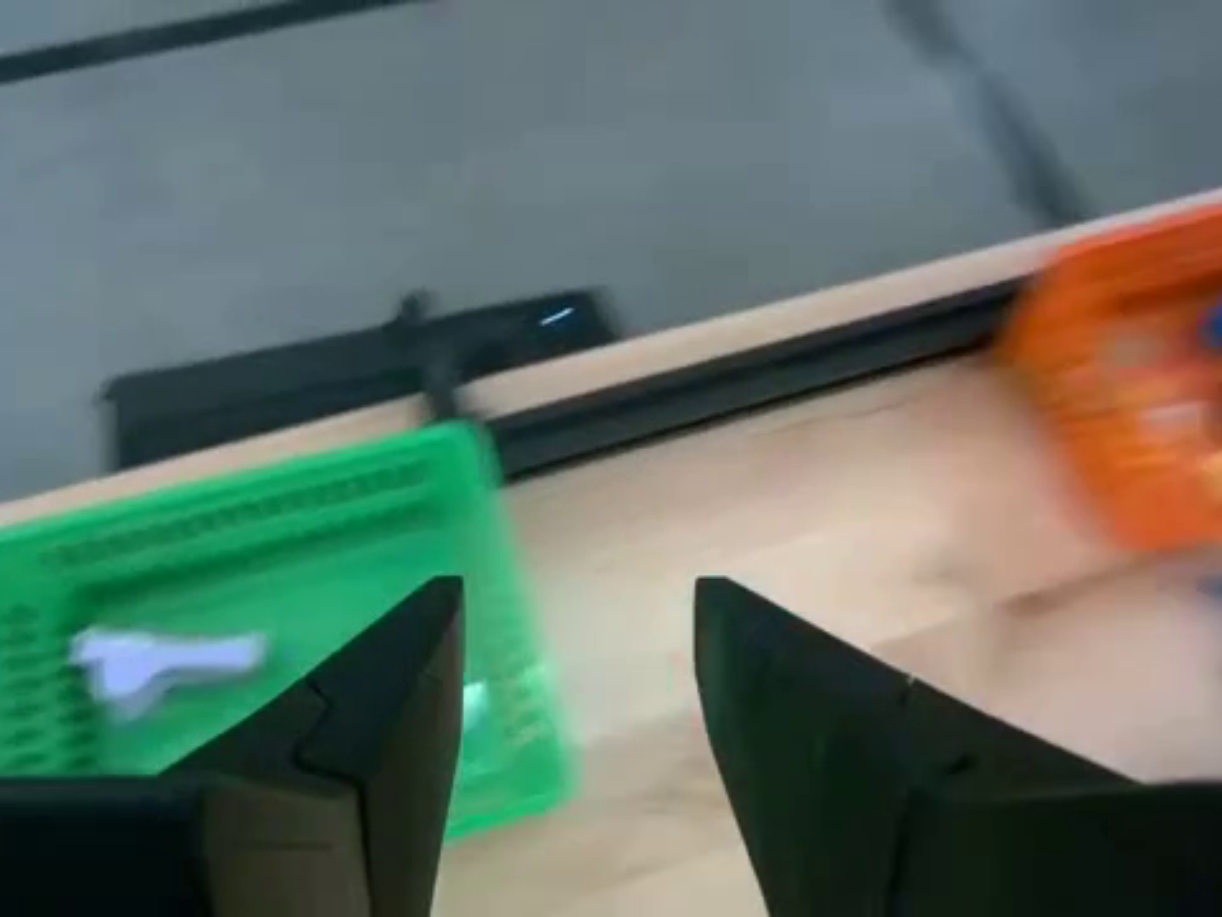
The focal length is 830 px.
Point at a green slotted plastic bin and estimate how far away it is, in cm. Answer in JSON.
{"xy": [286, 548], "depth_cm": 27.9}
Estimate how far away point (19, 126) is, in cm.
149.3
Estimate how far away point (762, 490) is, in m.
0.308
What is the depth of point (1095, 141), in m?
1.525
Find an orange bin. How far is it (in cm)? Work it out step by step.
Location: (1090, 380)
Opposite edges: (1159, 222), (1159, 548)
Size in the image = 548 − 222 = 326 px
True size ≈ 11.9 cm
Distance = focal length × true size ÷ size in the image = 830 × 11.9 ÷ 326 = 30.3 cm
